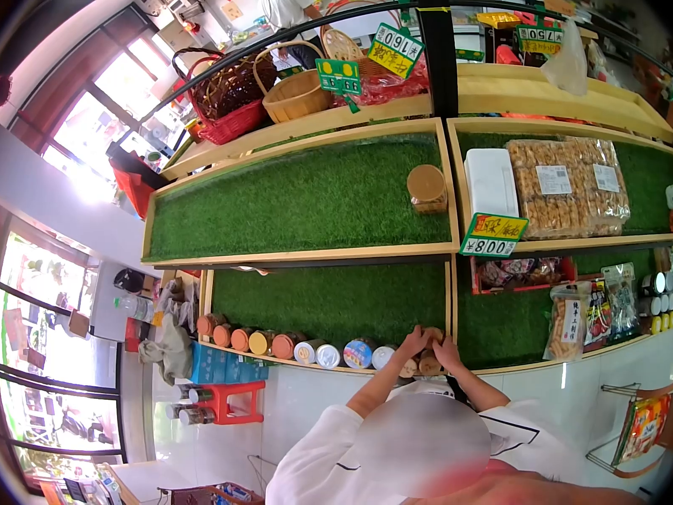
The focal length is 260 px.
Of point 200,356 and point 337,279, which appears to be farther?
point 200,356

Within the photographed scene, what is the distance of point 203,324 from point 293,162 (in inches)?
33.81

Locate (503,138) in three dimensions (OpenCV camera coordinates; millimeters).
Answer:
(422, -291, 507)

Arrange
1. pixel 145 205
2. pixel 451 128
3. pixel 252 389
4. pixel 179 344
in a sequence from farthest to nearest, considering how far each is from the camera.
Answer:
pixel 252 389
pixel 179 344
pixel 145 205
pixel 451 128

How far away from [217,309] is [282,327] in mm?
391

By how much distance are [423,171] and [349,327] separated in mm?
691

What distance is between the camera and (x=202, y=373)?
113.0cm

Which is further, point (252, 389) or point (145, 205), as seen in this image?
point (252, 389)

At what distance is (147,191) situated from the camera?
0.91m

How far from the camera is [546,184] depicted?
36.8cm

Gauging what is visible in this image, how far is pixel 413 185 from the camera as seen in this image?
1.479 feet

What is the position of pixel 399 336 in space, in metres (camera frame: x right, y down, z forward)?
(0.228, 0.304, 0.881)

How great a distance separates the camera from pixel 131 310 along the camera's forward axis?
6.156ft

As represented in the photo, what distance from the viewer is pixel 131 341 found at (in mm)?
2272

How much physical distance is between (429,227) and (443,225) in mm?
35

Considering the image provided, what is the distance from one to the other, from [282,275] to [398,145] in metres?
0.73

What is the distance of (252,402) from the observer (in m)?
1.50

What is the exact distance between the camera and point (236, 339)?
97.4 cm

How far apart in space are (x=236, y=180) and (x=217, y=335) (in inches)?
26.13

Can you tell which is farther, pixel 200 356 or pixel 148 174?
pixel 200 356

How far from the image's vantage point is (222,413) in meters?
1.24

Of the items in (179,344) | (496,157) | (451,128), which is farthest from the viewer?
(179,344)

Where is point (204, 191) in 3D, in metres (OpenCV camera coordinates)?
(-0.473, -0.217, 0.823)
